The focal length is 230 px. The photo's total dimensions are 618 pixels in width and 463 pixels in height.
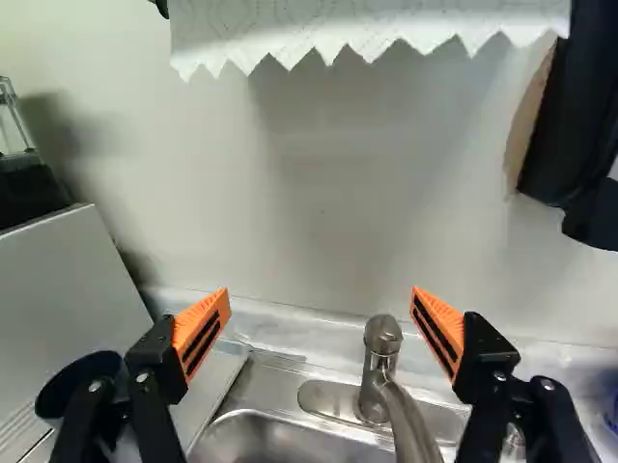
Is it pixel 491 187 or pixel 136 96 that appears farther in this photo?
pixel 136 96

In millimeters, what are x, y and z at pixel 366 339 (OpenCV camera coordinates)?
(64, 126, 301)

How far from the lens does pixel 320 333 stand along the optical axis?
0.44 m

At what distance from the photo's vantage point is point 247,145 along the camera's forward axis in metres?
0.34

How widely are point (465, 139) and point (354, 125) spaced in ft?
0.43

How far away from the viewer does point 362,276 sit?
0.39m

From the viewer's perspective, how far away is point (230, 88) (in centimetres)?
30.8

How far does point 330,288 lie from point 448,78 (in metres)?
0.34

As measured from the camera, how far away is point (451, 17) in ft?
0.34

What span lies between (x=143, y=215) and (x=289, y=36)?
0.48m

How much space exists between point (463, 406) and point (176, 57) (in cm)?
55.1

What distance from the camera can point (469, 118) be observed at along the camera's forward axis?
0.849ft

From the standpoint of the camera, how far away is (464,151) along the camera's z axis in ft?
0.90

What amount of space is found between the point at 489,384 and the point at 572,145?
24.5cm

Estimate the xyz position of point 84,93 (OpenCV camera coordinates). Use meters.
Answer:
(-0.386, -0.249, 0.367)

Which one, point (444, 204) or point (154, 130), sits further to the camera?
point (154, 130)

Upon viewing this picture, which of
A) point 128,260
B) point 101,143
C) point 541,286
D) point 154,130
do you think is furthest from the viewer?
point 128,260

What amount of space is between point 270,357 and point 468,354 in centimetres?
43.6

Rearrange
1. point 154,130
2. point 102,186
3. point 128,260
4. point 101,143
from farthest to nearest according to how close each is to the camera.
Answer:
point 128,260 → point 102,186 → point 101,143 → point 154,130

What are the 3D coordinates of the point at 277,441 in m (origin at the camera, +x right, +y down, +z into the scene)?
(-0.068, 0.336, 0.386)

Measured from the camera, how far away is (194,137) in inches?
13.93

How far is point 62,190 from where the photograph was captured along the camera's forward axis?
1.216ft

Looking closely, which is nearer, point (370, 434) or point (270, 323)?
point (370, 434)
